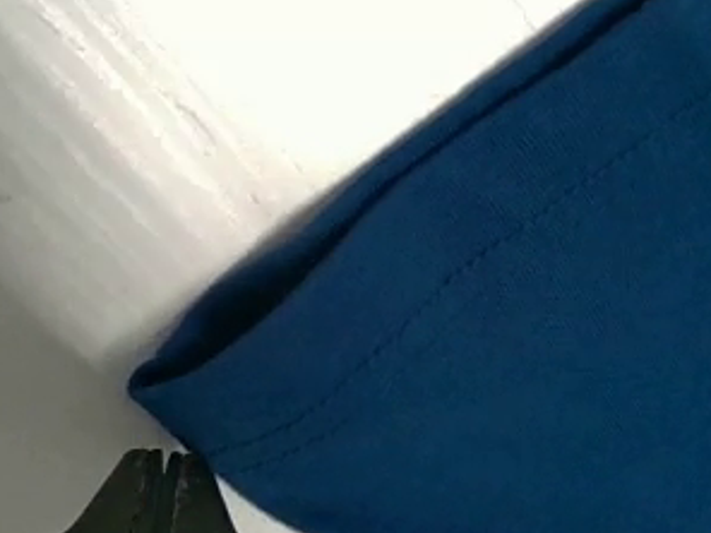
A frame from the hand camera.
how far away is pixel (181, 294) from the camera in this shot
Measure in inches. 5.4 inches
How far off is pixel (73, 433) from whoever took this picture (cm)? 14.1 centimeters
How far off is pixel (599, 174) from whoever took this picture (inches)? 5.9 inches
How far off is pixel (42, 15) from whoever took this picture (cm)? 11.3 centimeters
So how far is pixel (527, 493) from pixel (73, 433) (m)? 0.082 meters
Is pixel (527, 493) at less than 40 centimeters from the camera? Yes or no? Yes
